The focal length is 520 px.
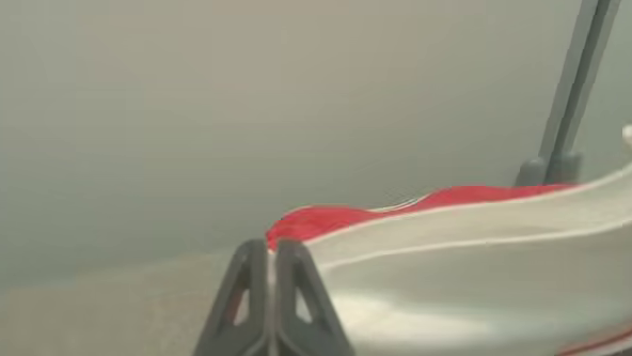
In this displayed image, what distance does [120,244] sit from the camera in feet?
1.748

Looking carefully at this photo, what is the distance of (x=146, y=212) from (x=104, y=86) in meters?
0.136

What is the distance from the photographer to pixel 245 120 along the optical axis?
51.8 cm

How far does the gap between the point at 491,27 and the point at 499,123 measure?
11.7 cm

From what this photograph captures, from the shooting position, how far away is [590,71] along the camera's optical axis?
627mm

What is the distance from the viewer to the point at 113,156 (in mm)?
492

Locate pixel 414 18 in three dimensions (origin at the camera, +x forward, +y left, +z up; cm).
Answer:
(53.2, -9.5, 15.4)

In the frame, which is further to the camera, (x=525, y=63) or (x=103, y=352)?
(x=525, y=63)

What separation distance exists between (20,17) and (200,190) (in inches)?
8.74

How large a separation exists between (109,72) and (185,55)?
6.8 centimetres

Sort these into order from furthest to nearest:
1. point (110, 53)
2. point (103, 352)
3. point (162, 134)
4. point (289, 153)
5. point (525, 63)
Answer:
1. point (525, 63)
2. point (289, 153)
3. point (162, 134)
4. point (110, 53)
5. point (103, 352)

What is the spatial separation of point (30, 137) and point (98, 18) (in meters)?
0.124

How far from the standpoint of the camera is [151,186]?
0.517 m

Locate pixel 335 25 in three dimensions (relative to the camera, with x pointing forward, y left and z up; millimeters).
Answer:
(507, -17, 142)

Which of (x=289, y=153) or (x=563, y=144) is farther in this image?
(x=563, y=144)

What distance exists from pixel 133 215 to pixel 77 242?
6.3 centimetres

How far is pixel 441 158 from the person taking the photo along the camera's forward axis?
62.4 centimetres

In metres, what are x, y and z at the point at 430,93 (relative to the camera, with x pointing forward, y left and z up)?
(0.578, -0.121, 0.089)

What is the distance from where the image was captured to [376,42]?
530mm

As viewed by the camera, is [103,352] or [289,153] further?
[289,153]

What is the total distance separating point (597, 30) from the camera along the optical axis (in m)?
0.607

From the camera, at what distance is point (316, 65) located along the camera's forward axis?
0.518m

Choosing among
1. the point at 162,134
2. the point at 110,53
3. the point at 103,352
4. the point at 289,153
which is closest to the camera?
the point at 103,352
